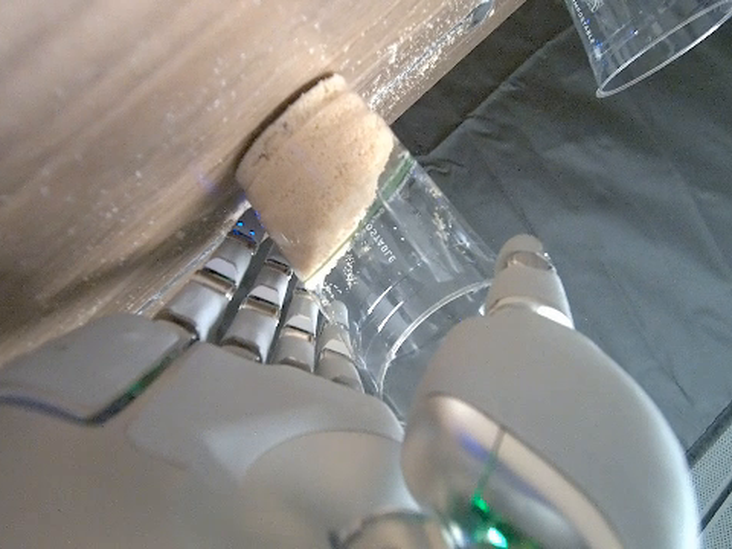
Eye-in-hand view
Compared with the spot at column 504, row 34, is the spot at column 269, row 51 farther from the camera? no
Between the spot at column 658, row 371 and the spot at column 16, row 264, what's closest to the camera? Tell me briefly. The spot at column 16, row 264, it seems.
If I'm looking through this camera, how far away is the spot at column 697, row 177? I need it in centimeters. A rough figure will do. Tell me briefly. I'd say 70 cm.
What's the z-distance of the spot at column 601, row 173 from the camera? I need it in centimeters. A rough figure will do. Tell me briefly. The spot at column 601, row 173 sits about 65 cm away.
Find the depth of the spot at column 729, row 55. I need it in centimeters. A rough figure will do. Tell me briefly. Roughly 72 cm from the viewpoint.
